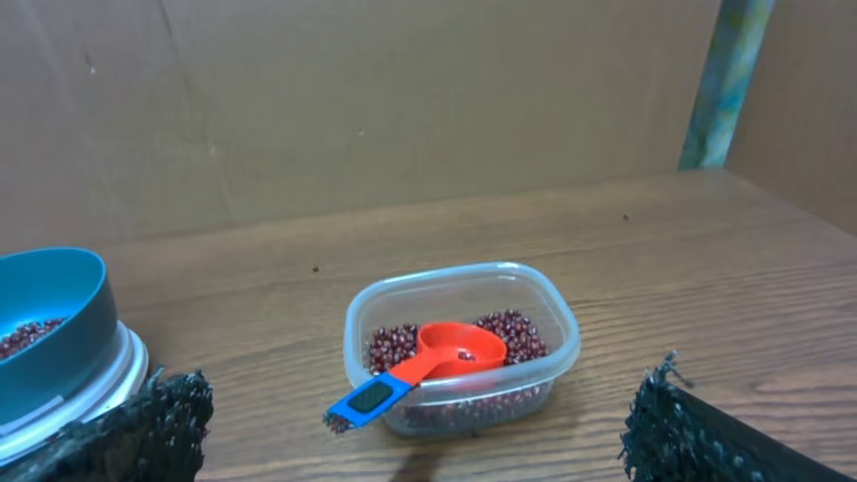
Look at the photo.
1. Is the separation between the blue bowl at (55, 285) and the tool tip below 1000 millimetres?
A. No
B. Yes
B
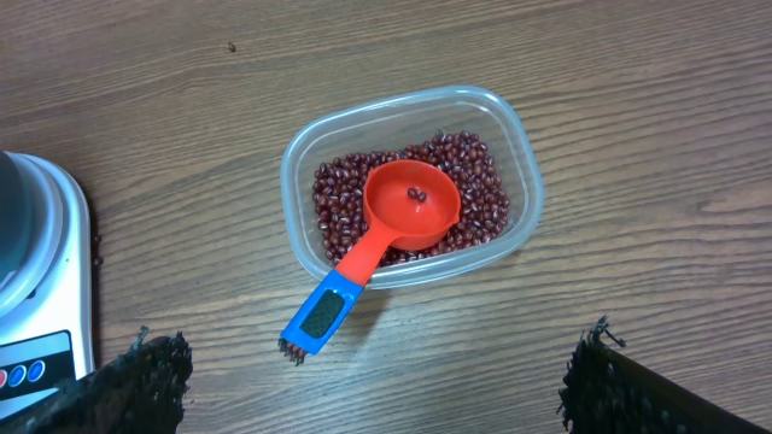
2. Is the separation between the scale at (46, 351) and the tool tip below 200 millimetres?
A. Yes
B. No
B
